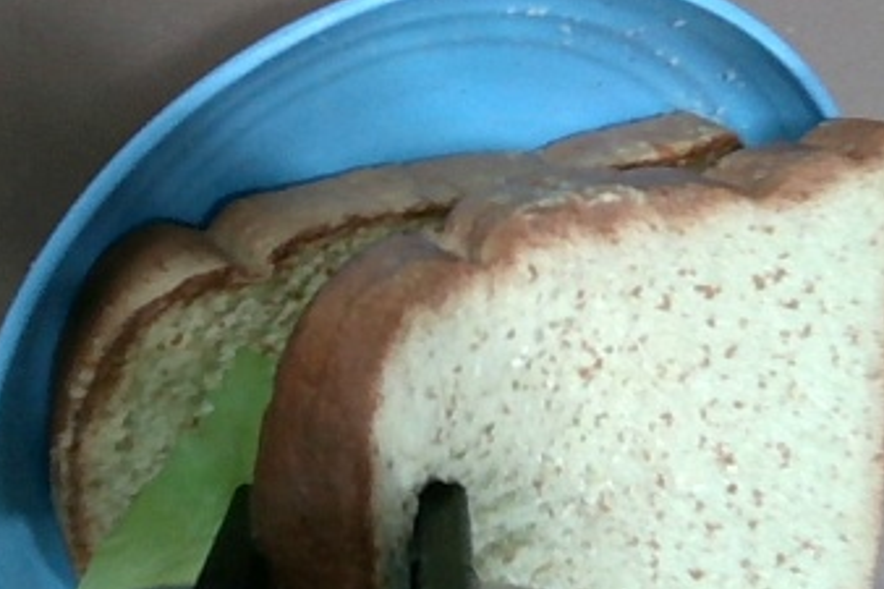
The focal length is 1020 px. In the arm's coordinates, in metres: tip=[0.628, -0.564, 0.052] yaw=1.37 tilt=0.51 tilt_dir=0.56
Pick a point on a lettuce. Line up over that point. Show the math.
Lettuce: pixel (160, 540)
Spot straight below the gripper: (260, 346)
Error right in the picture ≈ -0.028 m
Error up in the picture ≈ 0.004 m
Picture right, in the arm's axes = (cos(yaw), sin(yaw)) = (cos(1.37), sin(1.37)) = (0.199, 0.980)
Picture up, in the arm's axes = (-sin(yaw), cos(yaw)) = (-0.980, 0.199)
Move = error right × picture right + error up × picture up = -0.028 × (0.199, 0.980) + 0.004 × (-0.980, 0.199) = (-0.009, -0.027) m
Target = tip + move = (0.628, -0.564) + (-0.009, -0.027) = (0.619, -0.591) m
Distance to move = √((-0.009)² + (-0.027)²) = 0.028 m
Lined up before moving (within 0.02 m)? 0.028 ≥ 0.02, so no
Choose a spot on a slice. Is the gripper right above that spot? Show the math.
Slice: pixel (644, 359)
Spot straight below the gripper: (260, 346)
Error right in the picture ≈ 0.051 m
Error up in the picture ≈ 0.025 m
Picture right, in the arm's axes = (cos(yaw), sin(yaw)) = (cos(1.37), sin(1.37)) = (0.199, 0.980)
Picture up, in the arm's axes = (-sin(yaw), cos(yaw)) = (-0.980, 0.199)
Move = error right × picture right + error up × picture up = 0.051 × (0.199, 0.980) + 0.025 × (-0.980, 0.199) = (-0.014, 0.055) m
Target = tip + move = (0.628, -0.564) + (-0.014, 0.055) = (0.614, -0.509) m
Distance to move = √((-0.014)² + 0.055²) = 0.057 m
Lined up (within 0.02 m)? 0.057 ≥ 0.02, so no
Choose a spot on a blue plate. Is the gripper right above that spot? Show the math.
Blue plate: pixel (487, 56)
Spot straight below the gripper: (260, 346)
Error right in the picture ≈ 0.049 m
Error up in the picture ≈ 0.059 m
Picture right, in the arm's axes = (cos(yaw), sin(yaw)) = (cos(1.37), sin(1.37)) = (0.199, 0.980)
Picture up, in the arm's axes = (-sin(yaw), cos(yaw)) = (-0.980, 0.199)
Move = error right × picture right + error up × picture up = 0.049 × (0.199, 0.980) + 0.059 × (-0.980, 0.199) = (-0.048, 0.060) m
Target = tip + move = (0.628, -0.564) + (-0.048, 0.060) = (0.580, -0.504) m
Distance to move = √((-0.048)² + 0.060²) = 0.077 m
Lined up (within 0.02 m)? 0.077 ≥ 0.02, so no
